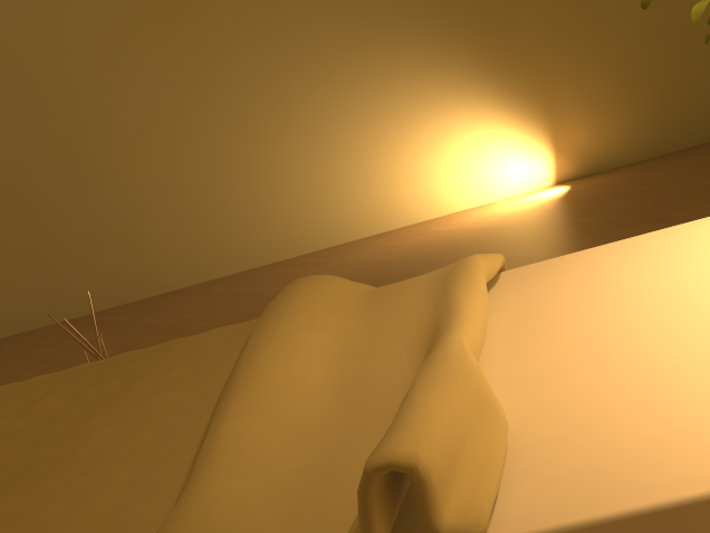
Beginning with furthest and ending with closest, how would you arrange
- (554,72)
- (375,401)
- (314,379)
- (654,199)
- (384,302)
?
(554,72) > (654,199) > (384,302) > (314,379) > (375,401)

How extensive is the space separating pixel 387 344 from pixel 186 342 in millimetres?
576

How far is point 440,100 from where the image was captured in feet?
15.4

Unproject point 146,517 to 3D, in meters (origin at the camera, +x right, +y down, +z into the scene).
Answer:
(-0.25, 0.31, 1.22)

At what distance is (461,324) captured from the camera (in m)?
1.35

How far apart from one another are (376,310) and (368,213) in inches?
120

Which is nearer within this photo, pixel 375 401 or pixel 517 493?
pixel 517 493

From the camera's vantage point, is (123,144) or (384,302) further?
(123,144)

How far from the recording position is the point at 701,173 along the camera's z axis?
403 centimetres

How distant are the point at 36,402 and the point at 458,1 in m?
3.23

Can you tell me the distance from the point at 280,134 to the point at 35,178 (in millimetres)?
1277

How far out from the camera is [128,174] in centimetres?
495

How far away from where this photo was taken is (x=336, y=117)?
477cm

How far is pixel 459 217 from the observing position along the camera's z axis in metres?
4.68

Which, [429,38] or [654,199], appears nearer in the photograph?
[654,199]

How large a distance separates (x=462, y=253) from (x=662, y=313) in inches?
97.6

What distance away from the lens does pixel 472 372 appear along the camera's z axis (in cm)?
116

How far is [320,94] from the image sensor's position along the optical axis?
15.6 feet

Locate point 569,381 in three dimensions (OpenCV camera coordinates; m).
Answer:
(0.29, 0.16, 1.34)

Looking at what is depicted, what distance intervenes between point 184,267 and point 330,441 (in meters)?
3.85

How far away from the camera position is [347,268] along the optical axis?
4.32 metres

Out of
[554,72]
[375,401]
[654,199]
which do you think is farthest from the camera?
[554,72]

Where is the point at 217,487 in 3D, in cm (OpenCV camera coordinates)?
(-16, 25, 113)
